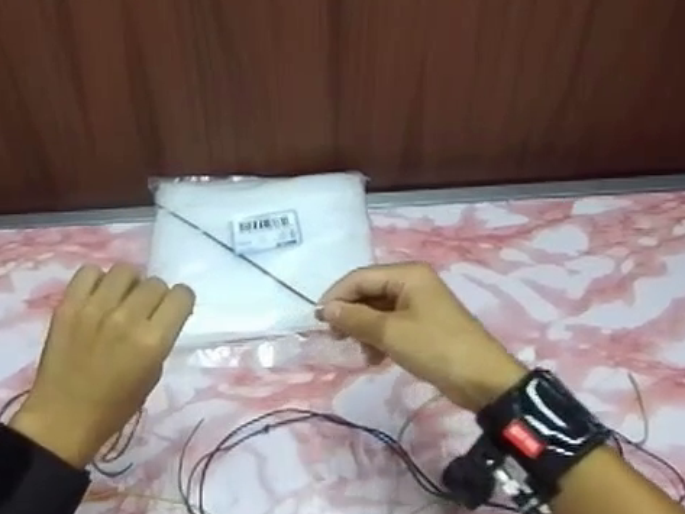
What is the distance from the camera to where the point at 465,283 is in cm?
79.8

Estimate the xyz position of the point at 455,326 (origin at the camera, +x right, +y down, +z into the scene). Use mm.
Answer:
(72, 43, 526)

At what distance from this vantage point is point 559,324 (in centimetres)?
77.2

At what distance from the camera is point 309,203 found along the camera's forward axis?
2.661ft

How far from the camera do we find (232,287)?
0.748 metres

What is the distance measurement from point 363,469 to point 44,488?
0.288 meters

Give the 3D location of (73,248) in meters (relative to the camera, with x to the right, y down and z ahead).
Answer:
(-0.295, -0.007, 0.810)

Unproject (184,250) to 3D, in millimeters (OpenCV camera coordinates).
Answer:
(-163, -6, 774)

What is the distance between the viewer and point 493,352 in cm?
51.8

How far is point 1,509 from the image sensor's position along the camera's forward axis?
446mm

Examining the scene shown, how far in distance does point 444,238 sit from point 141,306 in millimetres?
417

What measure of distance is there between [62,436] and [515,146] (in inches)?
23.51

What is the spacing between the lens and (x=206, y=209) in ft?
2.650

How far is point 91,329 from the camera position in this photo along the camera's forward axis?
0.490m

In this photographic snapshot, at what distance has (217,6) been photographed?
704 mm
